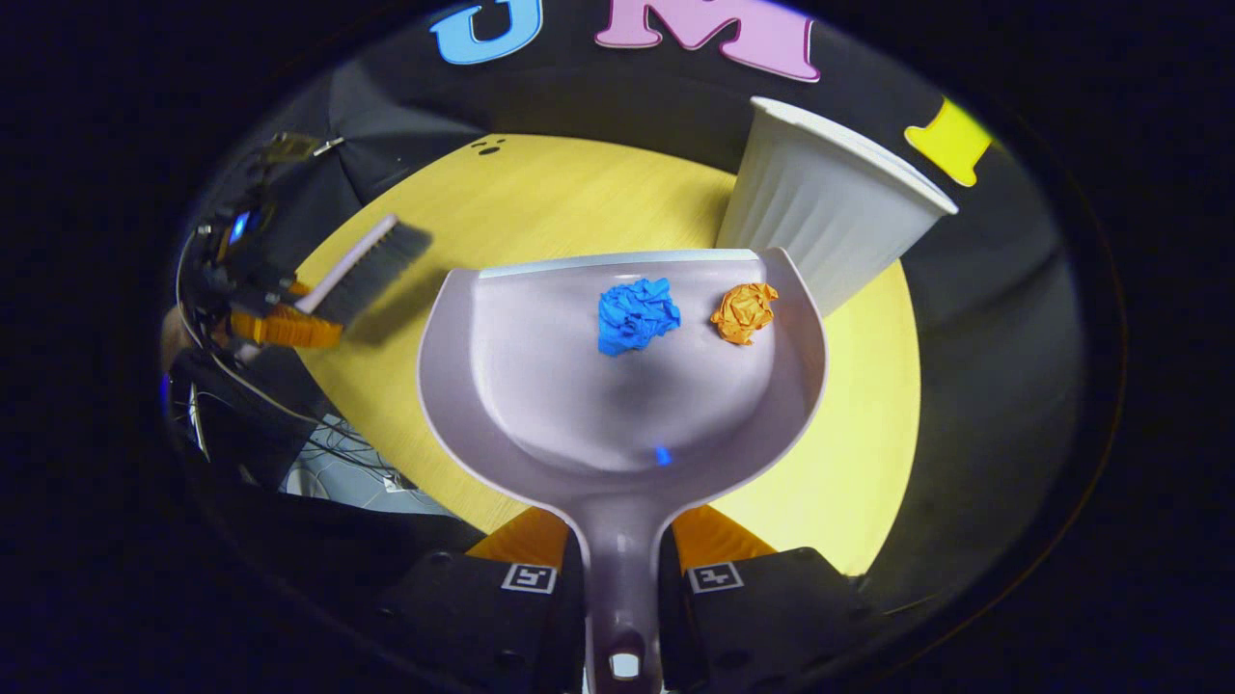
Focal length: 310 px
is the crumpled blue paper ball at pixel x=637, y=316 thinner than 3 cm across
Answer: No
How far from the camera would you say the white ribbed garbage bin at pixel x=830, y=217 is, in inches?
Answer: 5.8 in
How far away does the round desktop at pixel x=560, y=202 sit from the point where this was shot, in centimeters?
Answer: 32.6 cm
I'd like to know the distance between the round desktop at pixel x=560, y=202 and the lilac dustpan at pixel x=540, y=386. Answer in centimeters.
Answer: 28.0 cm
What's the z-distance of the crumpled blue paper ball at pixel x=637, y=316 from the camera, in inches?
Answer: 6.6 in
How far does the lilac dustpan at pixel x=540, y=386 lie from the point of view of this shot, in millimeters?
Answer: 164 mm
